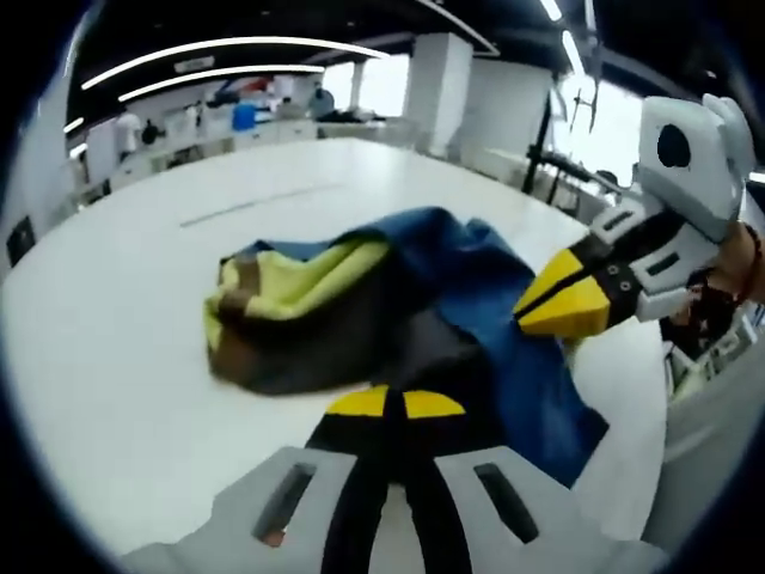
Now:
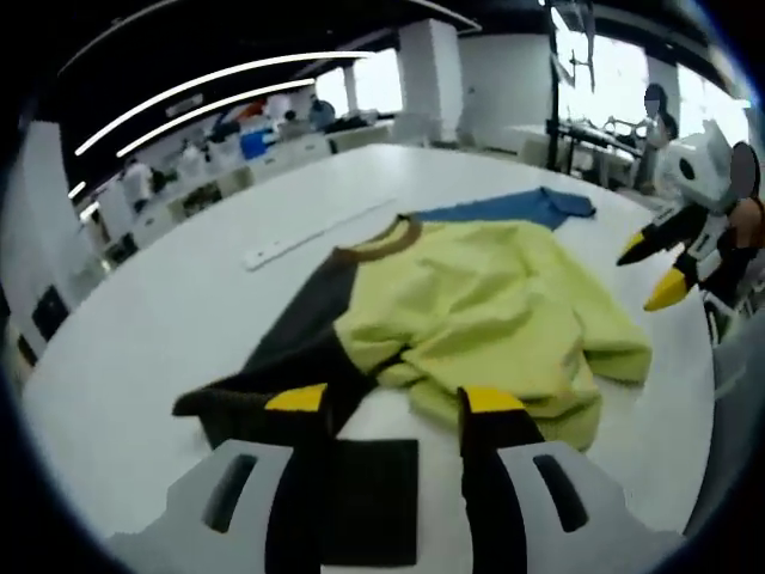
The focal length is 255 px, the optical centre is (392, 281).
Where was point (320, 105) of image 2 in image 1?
[322, 94]
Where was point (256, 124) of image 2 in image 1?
[255, 100]
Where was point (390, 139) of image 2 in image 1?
[376, 138]
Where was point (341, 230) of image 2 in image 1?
[274, 202]
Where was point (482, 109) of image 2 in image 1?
[478, 131]
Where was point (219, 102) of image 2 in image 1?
[227, 69]
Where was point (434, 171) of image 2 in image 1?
[395, 169]
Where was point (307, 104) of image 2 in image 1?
[310, 90]
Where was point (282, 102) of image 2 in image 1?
[287, 83]
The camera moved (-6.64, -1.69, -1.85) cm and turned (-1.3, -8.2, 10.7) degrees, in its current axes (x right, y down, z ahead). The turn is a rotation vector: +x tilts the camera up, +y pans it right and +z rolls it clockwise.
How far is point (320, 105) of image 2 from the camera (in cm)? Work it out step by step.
In image 1: (322, 94)
Lens distortion: too large to triangulate
Estimated depth ≈ 381.7 cm
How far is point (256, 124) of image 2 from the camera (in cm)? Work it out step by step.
In image 1: (255, 100)
Lens distortion: too large to triangulate
Estimated depth ≈ 445.6 cm
